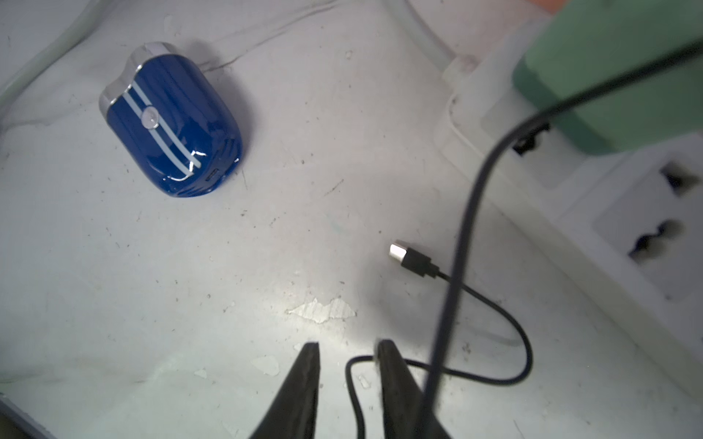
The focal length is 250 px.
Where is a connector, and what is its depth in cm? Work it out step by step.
Position in the image: (413, 261)
Opposite edges: (390, 247), (437, 274)
Size in pixels = sqrt((437 - 390)**2 + (274 - 247)**2) = 54 px
Real size ~ 2.7 cm
Depth = focal length * real size / size in pixels = 250 * 2.7 / 54 = 12.5 cm
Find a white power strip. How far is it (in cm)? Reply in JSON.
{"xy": [609, 212], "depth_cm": 8.5}
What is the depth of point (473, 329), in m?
0.123
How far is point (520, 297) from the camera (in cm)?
11.8
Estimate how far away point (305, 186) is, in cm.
14.0
